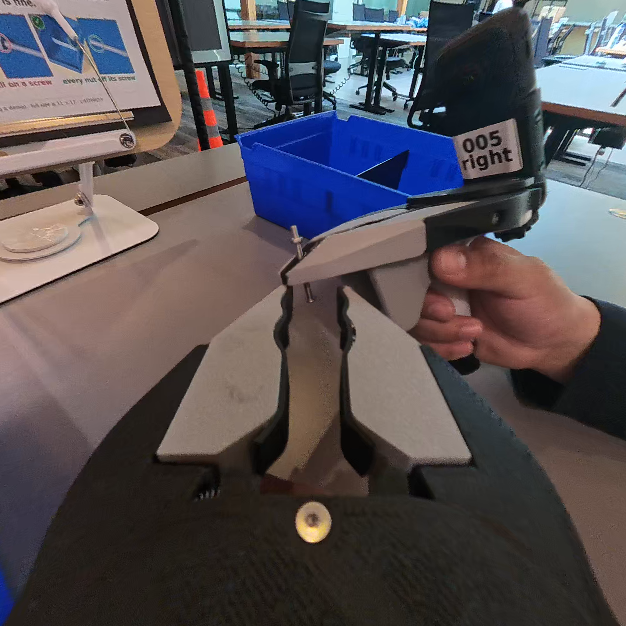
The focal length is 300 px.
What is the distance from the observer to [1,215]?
39.9cm

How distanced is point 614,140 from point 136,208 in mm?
1856

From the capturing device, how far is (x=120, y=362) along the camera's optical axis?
0.817 feet

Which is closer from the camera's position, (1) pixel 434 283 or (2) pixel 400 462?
(2) pixel 400 462

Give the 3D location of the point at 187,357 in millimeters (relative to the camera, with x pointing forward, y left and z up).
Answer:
(89, 38, -13)

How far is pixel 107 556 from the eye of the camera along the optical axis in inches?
1.92

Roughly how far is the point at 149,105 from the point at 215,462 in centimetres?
35.3

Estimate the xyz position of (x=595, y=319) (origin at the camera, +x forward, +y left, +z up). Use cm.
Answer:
(18.7, -17.9, -0.4)

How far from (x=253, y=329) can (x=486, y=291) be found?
13.8cm

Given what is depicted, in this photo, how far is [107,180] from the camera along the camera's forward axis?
49.1 cm

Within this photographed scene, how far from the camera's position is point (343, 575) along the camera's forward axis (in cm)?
4.4

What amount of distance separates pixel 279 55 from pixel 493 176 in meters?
4.06

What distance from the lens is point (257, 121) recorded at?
3.45m

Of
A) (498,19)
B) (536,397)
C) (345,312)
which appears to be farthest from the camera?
(536,397)

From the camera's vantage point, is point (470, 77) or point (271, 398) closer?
point (271, 398)

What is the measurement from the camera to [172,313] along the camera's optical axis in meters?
0.29

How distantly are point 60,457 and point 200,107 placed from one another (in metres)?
0.79

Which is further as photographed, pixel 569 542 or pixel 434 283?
pixel 434 283

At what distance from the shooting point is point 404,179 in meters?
0.46

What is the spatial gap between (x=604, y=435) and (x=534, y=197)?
0.20 meters

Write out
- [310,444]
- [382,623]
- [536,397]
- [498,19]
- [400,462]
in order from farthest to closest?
[536,397], [310,444], [498,19], [400,462], [382,623]

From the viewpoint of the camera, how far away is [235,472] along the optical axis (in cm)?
6.0

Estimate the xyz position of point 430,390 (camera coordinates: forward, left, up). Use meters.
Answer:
(0.079, -0.031, -0.021)
